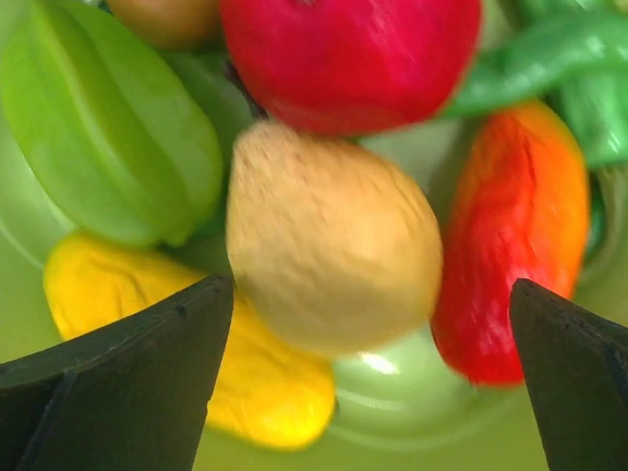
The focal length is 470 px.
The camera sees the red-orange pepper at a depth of sixteen centimetres.
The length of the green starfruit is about nine centimetres.
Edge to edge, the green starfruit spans six centimetres.
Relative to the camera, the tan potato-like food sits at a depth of fourteen centimetres.
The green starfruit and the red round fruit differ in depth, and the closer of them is the red round fruit.
